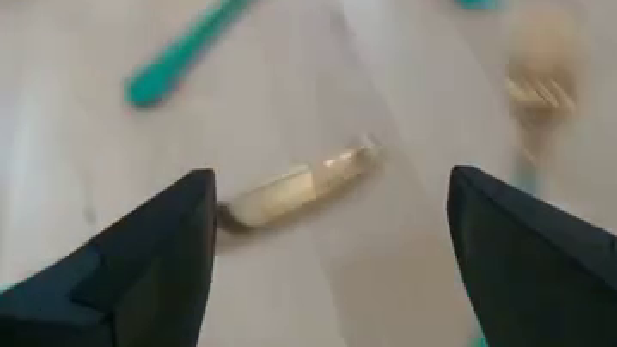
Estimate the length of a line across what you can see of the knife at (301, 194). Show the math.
Physical size ≈ 1.9 cm
Edges: (291, 170), (308, 210)
Size in the image = √((308 − 291)² + (210 − 170)²) = 43 px
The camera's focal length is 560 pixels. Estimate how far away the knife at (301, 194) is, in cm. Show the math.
Depth = focal length × physical size ÷ size in the image = 560 × 1.9 ÷ 43 = 24.7 cm
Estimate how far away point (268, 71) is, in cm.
28.0
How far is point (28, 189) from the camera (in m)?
0.273
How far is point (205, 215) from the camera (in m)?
0.088
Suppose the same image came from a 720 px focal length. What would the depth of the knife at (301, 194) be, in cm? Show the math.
Depth = focal length × physical size ÷ size in the image = 720 × 1.9 ÷ 43 = 31.8 cm
